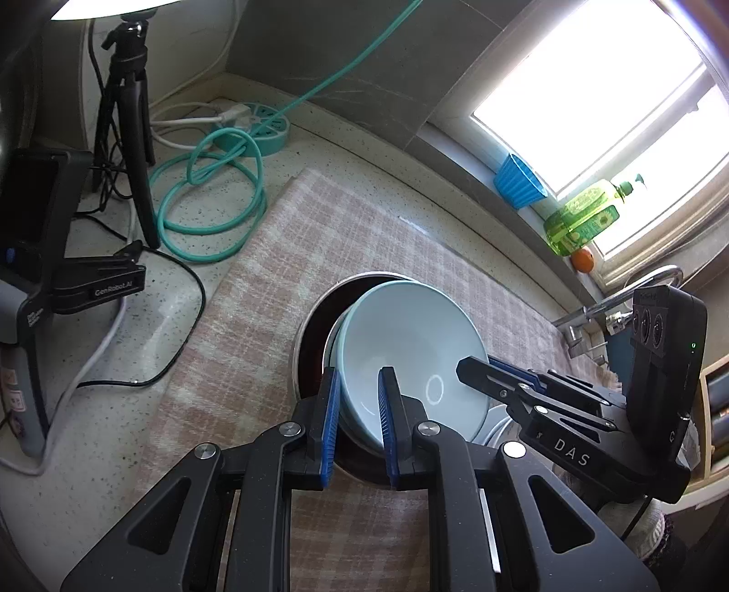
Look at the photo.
What distance separates the teal hose from the camera? A rough figure will do. It may not be in the frame, in which case answer "NOT_FOUND".
27 cm
Can you tell how far the spot at pixel (223, 230) is from the camera? A rough figure will do.
26 cm
Need depth of the blue cup from the camera. A rough figure will do. It may not be in the frame, in which case answer "NOT_FOUND".
41 cm
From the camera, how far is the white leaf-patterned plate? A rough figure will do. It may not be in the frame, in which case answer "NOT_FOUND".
NOT_FOUND
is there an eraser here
no
The spot at pixel (414, 371) is how far from the camera? A rough figure will do.
17 cm
Checking: how far is the light blue bowl from my camera right now? A rough figure will do. It may not be in the frame, in which case answer "NOT_FOUND".
18 cm
